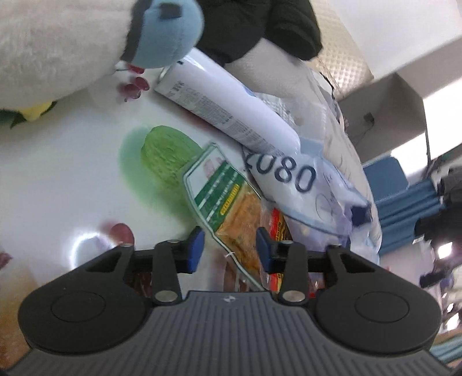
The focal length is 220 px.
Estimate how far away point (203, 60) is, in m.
0.178
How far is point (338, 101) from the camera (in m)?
1.642
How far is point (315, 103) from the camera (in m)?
0.335
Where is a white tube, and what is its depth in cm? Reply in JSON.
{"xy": [196, 82], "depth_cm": 18.1}
